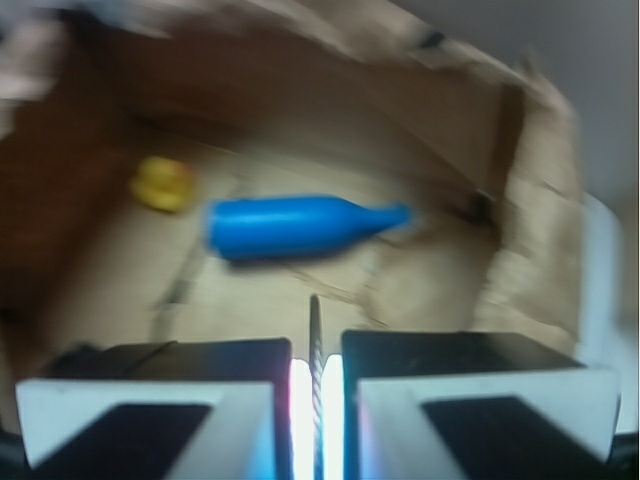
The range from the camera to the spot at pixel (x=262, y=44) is 15 centimetres.
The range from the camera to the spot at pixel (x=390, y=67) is 13 centimetres.
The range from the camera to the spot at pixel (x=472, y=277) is 18 centimetres.
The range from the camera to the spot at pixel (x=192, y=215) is 20 centimetres.
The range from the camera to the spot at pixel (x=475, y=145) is 14 centimetres.
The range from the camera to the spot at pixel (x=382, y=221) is 18 centimetres.
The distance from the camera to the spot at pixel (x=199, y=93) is 20 centimetres.
